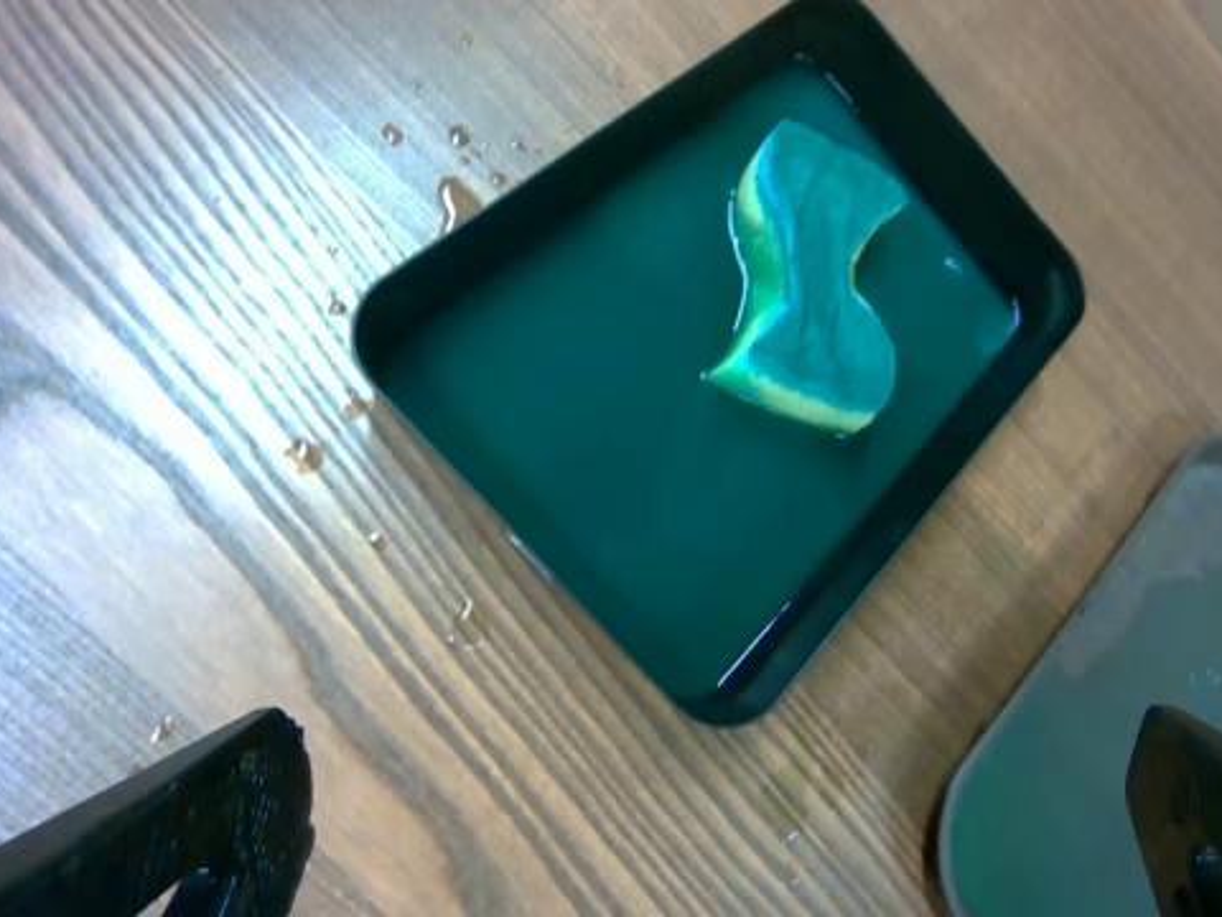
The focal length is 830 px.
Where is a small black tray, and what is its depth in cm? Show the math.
Pixel: (426, 309)
Endpoints: (574, 151), (923, 515)
Apparent size = √((923 − 574)² + (515 − 151)²) = 504 px
Actual size ≈ 18.9 cm
Depth = focal length × actual size ÷ apparent size = 830 × 18.9 ÷ 504 = 31.1 cm
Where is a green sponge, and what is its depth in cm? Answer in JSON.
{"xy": [805, 365], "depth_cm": 31.6}
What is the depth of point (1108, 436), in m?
0.412
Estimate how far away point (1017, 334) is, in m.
0.386
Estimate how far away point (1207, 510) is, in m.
0.425
